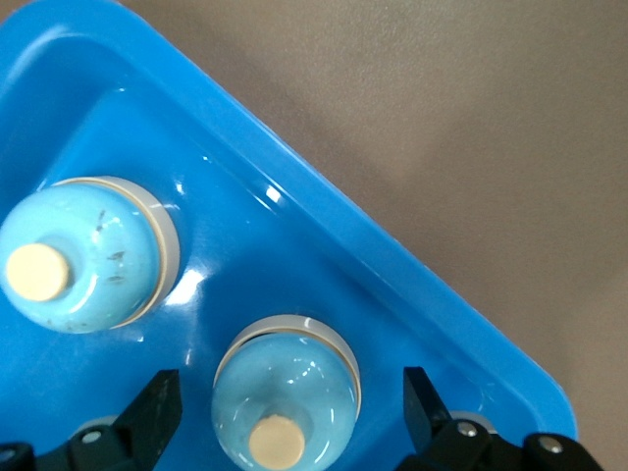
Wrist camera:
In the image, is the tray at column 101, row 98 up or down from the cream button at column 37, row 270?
up
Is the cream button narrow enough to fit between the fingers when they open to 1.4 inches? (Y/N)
Y
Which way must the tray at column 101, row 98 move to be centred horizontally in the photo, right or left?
right
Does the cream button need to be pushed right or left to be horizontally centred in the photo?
right
